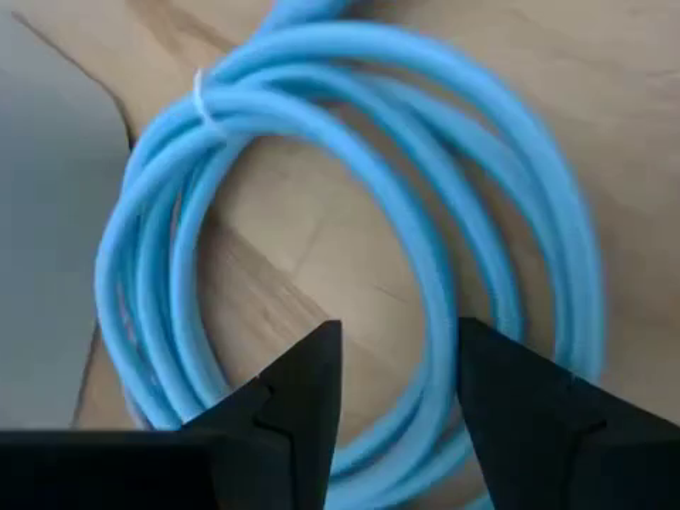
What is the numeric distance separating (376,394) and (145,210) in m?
0.082

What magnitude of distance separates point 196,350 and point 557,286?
0.328 ft

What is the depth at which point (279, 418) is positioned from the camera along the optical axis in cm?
6.0

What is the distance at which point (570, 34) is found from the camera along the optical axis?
3.10 inches

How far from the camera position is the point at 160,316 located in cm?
13.8

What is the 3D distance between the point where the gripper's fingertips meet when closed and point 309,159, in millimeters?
48

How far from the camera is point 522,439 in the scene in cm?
7.1

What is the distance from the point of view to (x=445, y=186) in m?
0.092

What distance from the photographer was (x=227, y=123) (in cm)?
10.9

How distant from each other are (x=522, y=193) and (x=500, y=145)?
0.034 feet

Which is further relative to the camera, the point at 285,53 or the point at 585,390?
the point at 285,53

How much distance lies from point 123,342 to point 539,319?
0.117 metres

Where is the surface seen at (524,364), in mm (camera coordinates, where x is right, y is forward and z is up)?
(31, 77, -19)

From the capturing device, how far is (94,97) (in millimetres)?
145

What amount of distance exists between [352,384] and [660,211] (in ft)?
0.253

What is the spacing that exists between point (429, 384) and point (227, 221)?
0.071 meters

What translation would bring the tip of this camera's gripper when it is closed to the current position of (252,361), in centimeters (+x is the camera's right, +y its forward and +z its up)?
(-3.9, 2.6, -1.2)

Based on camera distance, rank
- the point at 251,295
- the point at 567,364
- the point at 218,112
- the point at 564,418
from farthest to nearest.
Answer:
the point at 251,295, the point at 218,112, the point at 567,364, the point at 564,418

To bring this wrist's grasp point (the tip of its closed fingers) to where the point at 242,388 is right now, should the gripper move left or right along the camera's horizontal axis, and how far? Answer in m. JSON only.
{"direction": "left", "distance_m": 0.028}

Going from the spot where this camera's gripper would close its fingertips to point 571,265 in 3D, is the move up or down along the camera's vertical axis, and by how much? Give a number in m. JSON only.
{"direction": "up", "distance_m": 0.017}

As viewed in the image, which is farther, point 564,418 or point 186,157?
point 186,157

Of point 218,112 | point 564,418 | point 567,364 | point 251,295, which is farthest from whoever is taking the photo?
point 251,295

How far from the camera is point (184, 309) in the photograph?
0.438ft

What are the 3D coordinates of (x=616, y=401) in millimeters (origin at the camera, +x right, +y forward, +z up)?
(40, 64, -21)

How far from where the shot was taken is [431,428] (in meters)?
0.098

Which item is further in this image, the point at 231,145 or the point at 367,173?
the point at 231,145

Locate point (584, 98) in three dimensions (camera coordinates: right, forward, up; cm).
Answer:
(4.3, 7.9, 2.8)
